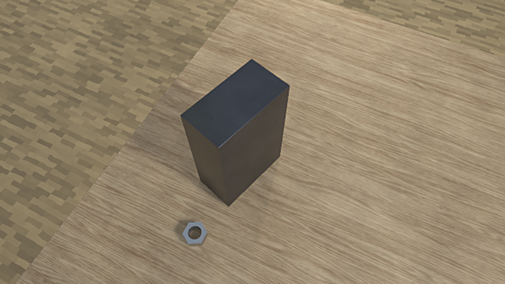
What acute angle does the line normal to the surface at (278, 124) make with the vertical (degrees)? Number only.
90

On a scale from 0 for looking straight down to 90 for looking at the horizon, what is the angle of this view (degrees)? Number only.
30

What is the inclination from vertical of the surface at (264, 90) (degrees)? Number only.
90

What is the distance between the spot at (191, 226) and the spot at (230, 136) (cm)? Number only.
23.4

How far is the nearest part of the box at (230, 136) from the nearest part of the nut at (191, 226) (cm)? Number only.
5.9

